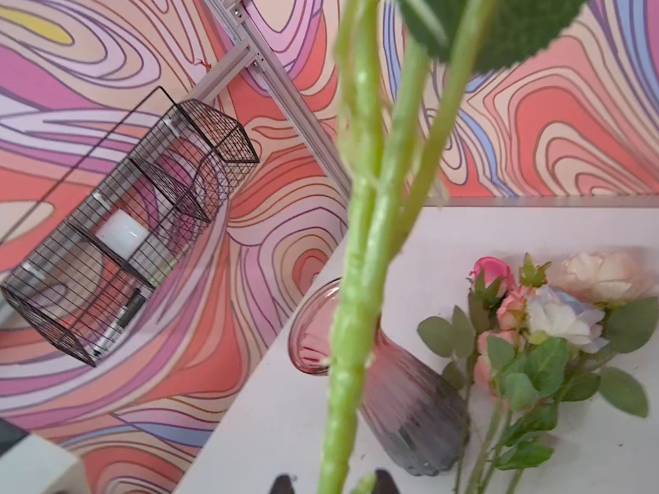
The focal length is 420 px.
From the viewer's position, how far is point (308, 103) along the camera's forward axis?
2.761ft

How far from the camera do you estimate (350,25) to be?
64 mm

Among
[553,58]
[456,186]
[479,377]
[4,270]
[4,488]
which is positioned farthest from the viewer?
[456,186]

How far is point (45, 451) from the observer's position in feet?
0.420

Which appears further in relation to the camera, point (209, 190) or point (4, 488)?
point (209, 190)

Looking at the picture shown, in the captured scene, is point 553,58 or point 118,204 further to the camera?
point 118,204

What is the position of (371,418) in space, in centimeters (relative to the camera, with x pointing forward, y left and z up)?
(41.3, -4.0, -15.8)

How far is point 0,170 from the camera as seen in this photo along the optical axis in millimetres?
581

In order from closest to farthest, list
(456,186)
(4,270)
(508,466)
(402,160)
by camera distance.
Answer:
(402,160) → (508,466) → (4,270) → (456,186)

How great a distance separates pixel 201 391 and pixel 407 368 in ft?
1.669

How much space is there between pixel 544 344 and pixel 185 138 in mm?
599

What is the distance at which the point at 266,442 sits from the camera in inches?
25.08

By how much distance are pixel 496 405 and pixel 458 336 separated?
0.085m

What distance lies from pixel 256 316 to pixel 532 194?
53.9cm

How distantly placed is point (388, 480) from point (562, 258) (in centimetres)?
54.2

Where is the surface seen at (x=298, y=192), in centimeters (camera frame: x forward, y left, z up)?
(88.3, 6.8, 10.5)

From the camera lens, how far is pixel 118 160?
2.190 feet

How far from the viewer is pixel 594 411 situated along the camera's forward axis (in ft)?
1.345

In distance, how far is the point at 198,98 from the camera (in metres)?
0.720

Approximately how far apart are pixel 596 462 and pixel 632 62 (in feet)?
1.279

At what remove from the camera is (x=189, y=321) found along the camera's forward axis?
2.492 feet

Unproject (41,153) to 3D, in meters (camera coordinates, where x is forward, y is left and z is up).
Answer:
(0.608, 0.416, 0.126)

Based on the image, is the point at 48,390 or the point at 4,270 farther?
the point at 48,390
